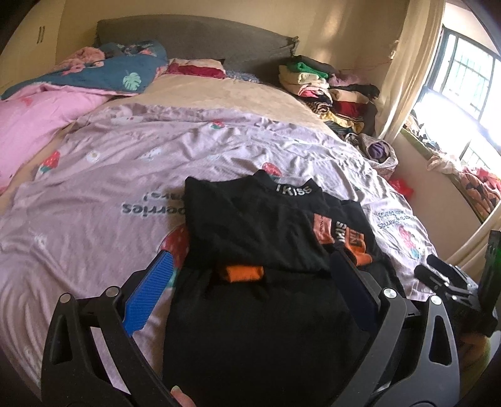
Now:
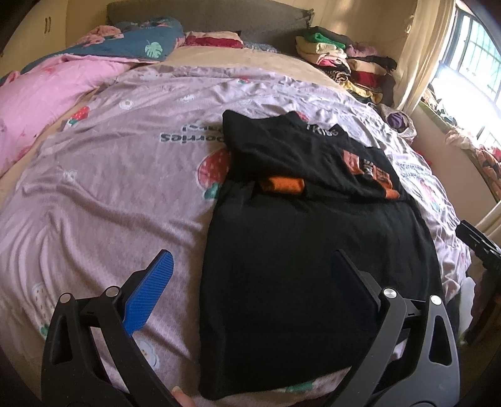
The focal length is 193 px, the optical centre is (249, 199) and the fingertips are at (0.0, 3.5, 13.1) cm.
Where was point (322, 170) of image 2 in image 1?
[287, 249]
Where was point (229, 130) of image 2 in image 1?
[190, 203]
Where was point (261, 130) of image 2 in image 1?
[224, 201]
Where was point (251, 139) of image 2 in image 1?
[211, 218]
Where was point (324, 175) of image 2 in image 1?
[287, 257]
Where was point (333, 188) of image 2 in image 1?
[295, 271]
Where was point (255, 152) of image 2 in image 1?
[212, 238]
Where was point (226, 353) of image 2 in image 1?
out of view
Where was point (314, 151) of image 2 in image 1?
[280, 225]
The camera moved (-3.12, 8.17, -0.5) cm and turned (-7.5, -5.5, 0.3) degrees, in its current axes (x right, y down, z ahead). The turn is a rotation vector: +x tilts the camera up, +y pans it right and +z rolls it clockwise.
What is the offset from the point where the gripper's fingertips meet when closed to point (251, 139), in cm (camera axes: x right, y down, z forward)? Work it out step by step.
In image 1: (211, 218)
Lens distortion: small
With the camera's turn undone = (211, 218) rotated by (7.5, 5.5, -0.3) degrees = (230, 193)
Disparity in y = 193 - 139 = 54 px
Pixels from centre = 193 - 199 = -6 px
Depth = (focal length * move down - pixels from centre * move ahead) / disparity = (193 * 8.17 - (-6) * (-0.5)) / 54 = (1576.81 - 3) / 54 = 1573.81 / 54 = 29.1 cm
Right of the camera: about 0.2 cm
Down from the camera: about -9.3 cm
Offset = (right, down, depth) - fingertips = (0.2, -9.3, 29.1) - (0.0, 3.5, 13.1) = (0.2, -12.8, 16.0) cm
If I closed now, would that point be between the fingertips? no
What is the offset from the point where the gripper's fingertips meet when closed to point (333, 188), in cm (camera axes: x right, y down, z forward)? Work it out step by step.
In image 1: (295, 271)
Lens distortion: too large to triangulate
Estimated depth: about 26.2 cm
Right of the camera: about 12.0 cm
Down from the camera: about -1.5 cm
Offset = (right, down, depth) - fingertips = (12.0, -1.5, 26.2) - (0.0, 3.5, 13.1) = (12.0, -5.0, 13.1) cm
If I closed now, would that point be between the fingertips? no
